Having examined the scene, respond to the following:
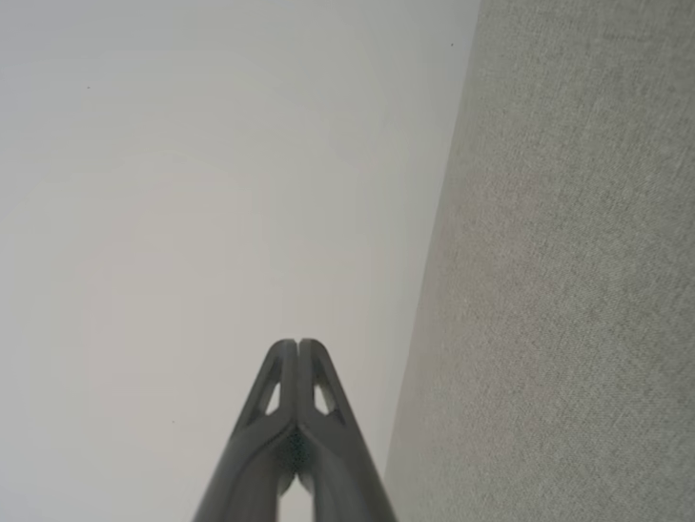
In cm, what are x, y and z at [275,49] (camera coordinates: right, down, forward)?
(-7.9, -23.2, 51.7)

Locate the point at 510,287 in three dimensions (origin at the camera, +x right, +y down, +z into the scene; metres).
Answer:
(0.086, 0.014, 0.262)

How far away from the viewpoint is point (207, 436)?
720mm

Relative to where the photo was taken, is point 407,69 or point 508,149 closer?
point 508,149

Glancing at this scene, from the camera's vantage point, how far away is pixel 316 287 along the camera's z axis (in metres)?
0.643

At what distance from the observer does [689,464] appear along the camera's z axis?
6.18 inches

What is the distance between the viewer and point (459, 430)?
0.319 m

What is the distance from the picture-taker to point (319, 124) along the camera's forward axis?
55.7 centimetres

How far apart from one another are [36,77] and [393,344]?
56.2 centimetres

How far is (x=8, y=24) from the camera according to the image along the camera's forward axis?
1.505 feet

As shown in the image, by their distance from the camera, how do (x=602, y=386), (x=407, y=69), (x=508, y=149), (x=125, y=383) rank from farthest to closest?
(x=125, y=383) → (x=407, y=69) → (x=508, y=149) → (x=602, y=386)

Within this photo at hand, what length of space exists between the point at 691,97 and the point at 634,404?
0.342 ft

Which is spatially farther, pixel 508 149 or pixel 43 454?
pixel 43 454

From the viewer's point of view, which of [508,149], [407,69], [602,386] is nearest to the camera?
[602,386]

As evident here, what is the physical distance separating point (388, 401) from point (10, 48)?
672 millimetres

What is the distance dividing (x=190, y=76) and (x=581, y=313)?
46.9cm

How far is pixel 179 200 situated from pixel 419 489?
413mm

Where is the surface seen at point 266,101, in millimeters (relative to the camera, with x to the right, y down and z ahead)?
(-94, -183, 539)

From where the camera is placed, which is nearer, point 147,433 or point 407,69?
point 407,69

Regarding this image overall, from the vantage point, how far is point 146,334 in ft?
2.081

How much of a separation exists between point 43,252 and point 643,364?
0.629 meters

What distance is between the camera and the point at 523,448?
245 millimetres

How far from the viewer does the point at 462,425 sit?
31.5 centimetres
